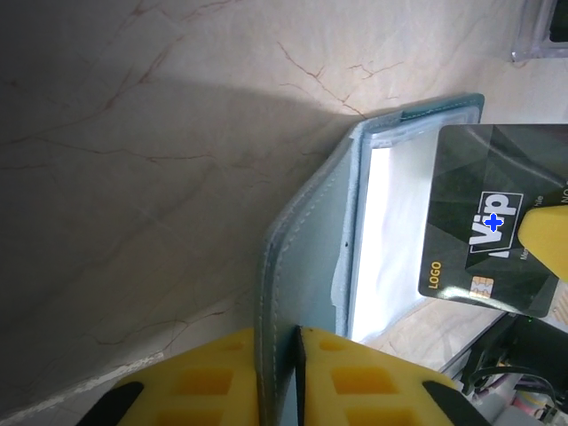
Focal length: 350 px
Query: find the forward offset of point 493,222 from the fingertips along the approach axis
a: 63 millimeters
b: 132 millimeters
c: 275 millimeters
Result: a
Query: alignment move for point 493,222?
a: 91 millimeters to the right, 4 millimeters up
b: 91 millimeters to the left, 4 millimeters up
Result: a
